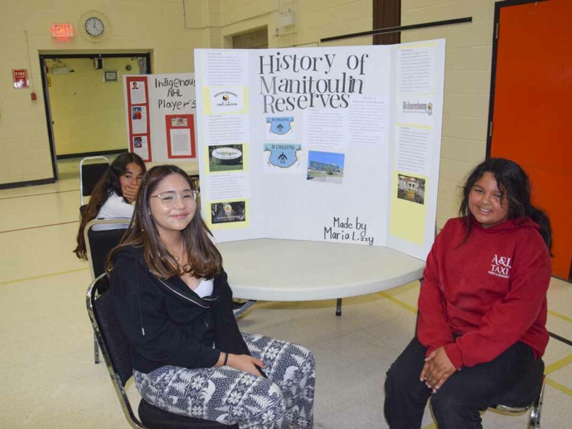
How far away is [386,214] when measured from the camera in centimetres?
209

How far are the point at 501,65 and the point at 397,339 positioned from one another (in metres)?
2.50

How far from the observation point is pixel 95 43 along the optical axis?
8088 millimetres

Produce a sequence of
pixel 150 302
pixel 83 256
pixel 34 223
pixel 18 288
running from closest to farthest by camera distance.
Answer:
pixel 150 302 → pixel 83 256 → pixel 18 288 → pixel 34 223

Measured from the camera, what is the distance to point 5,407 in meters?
2.29

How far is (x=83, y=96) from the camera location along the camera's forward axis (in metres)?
10.9

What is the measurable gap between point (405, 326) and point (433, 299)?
1277mm

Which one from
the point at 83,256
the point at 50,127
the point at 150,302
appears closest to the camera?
the point at 150,302

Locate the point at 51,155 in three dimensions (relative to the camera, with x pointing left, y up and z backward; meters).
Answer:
(3.87, 0.98, -8.13)

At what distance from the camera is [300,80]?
2.12m

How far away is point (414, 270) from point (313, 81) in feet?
2.97

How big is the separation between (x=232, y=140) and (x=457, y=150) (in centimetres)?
302

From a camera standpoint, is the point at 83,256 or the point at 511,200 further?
the point at 83,256

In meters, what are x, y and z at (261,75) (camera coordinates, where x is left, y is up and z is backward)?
(0.10, 0.60, -2.13)

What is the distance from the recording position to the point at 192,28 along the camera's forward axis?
345 inches

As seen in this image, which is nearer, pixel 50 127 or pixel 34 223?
pixel 34 223

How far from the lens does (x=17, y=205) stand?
258 inches

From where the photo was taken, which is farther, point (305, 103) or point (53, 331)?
point (53, 331)

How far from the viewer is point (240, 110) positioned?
7.02 feet

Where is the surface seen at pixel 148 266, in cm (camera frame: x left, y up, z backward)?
(43, -16, -152)

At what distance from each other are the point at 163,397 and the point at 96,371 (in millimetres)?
1287

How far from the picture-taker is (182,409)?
1471mm

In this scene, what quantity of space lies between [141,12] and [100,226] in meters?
6.85
